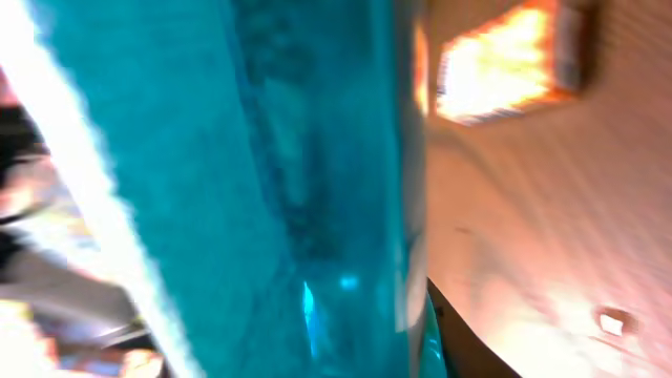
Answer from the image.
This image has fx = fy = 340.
In this picture, how far from the camera is the point at <520, 245>, in millimetres? -> 190 mm
Work out which of the point at <509, 265> and the point at <464, 24> is closer to the camera. -> the point at <509, 265>
How far away does the point at <523, 60> sit from the point where this was shot, in millimetres? -> 189 mm
does the point at <476, 106> sit closer to the lens than the point at <431, 180> does
(Y/N) -> Y
